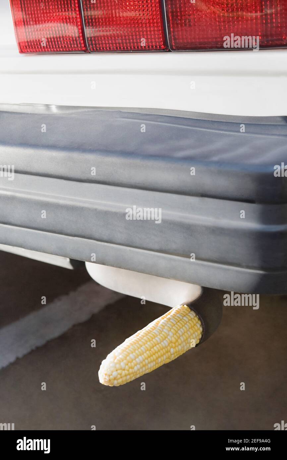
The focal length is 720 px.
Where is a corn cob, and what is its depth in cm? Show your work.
Pixel: (152, 346)
Edge pixels: (99, 380), (198, 318)
Apparent size = √((198 - 99)² + (380 - 318)²) = 117 px
Actual size ≈ 13.5 cm
Depth = focal length × actual size / apparent size = 720 × 13.5 / 117 = 83.1 cm
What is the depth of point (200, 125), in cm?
82.5
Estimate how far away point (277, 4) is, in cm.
78.0
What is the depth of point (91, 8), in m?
0.858
